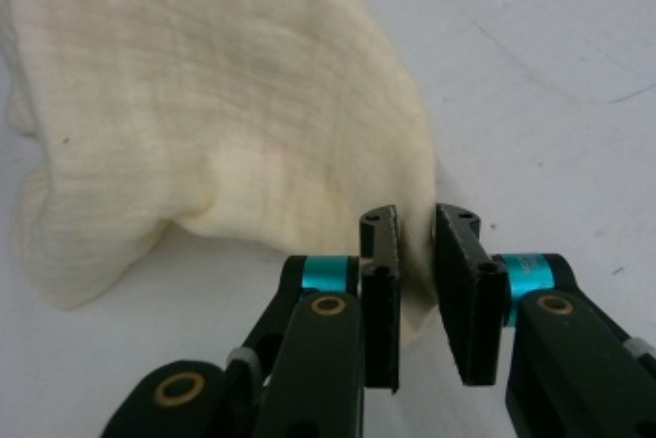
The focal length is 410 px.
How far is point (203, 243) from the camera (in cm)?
15.1
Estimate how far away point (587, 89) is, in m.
0.180
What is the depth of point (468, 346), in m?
0.077
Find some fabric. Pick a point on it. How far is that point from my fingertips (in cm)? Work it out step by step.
Where the fingertips would meet: at (405, 249), depth ≈ 11.2 cm
Fabric: at (222, 115), depth ≈ 13.0 cm
Ahead = object depth - fingertip depth = 13.0 - 11.2 = 1.8 cm
Right of the fingertips ≈ -5.7 cm
Down from the fingertips ≈ -4.2 cm
Distance = sqrt(ahead^2 + right^2 + down^2) = sqrt(1.8^2 + (-5.7)^2 + (-4.2)^2) = 7.3 cm
